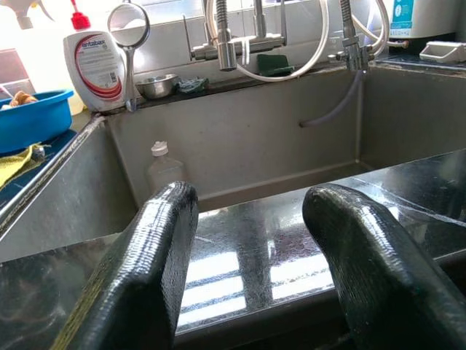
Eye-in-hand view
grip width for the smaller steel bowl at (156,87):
0.04 m
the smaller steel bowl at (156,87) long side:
0.07 m
